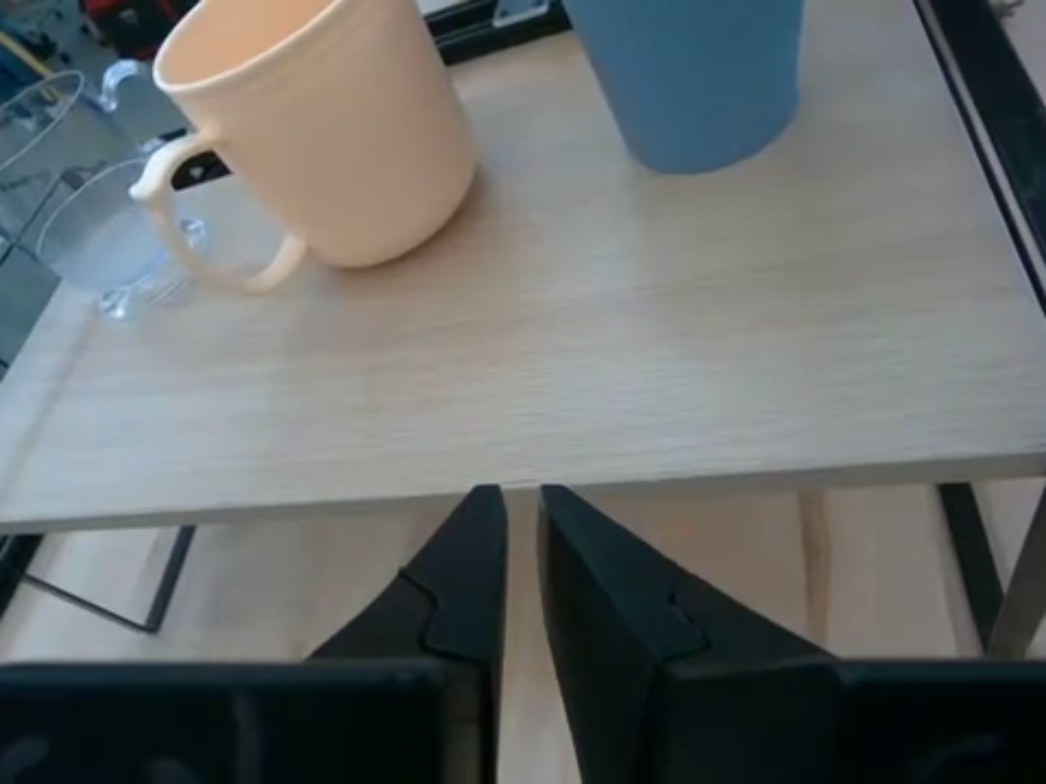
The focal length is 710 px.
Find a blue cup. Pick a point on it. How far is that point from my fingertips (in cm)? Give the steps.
Where the fingertips would meet: pixel (522, 522), depth ≈ 11.0 cm
Blue cup: pixel (696, 57), depth ≈ 19.2 cm
Forward = object depth − fingertip depth = 19.2 − 11.0 = 8.2 cm
Right of the fingertips ≈ 5.6 cm
Down from the fingertips ≈ -11.3 cm
Distance = √(forward² + right² + down²) = √(8.2² + 5.6² + (-11.3)²) = 15.0 cm
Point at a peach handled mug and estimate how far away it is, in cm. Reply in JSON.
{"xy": [308, 79], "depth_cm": 20.0}
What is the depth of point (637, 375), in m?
0.194
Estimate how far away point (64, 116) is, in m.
0.270
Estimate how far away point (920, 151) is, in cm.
19.7
